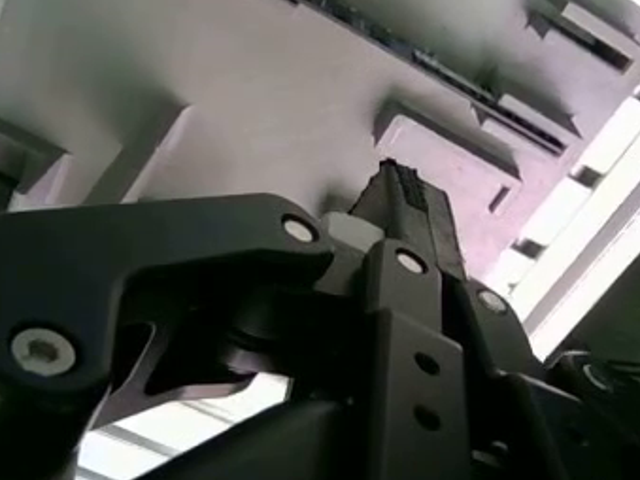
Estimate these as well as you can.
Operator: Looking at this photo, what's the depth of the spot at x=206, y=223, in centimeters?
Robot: 10.7 cm
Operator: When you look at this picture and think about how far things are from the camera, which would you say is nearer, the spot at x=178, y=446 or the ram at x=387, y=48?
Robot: the ram at x=387, y=48
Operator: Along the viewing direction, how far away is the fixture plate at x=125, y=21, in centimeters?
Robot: 27.9 cm
